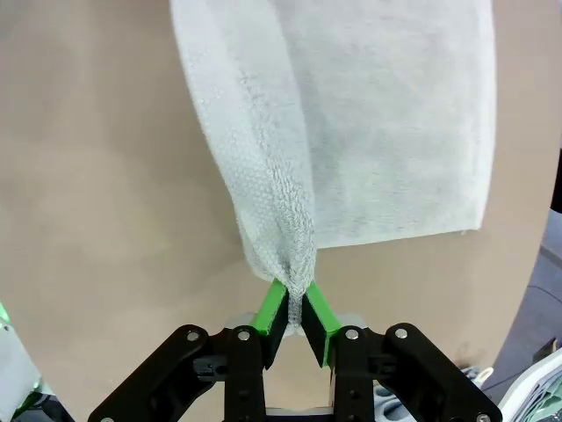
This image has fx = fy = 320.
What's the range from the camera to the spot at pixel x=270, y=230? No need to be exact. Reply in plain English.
Relative to the camera, the spot at pixel x=270, y=230 sits at a depth of 14 cm.
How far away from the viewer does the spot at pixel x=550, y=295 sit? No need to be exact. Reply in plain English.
The range from the camera to the spot at pixel x=550, y=295 is 165 cm.
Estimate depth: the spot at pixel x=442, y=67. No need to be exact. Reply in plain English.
Along the camera's viewing axis, the spot at pixel x=442, y=67 is 20 cm out.
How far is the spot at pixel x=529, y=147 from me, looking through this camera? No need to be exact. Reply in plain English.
From the lens, the spot at pixel x=529, y=147 is about 24 cm away.
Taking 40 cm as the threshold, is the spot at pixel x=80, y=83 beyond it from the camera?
no
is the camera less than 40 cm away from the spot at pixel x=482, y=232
yes
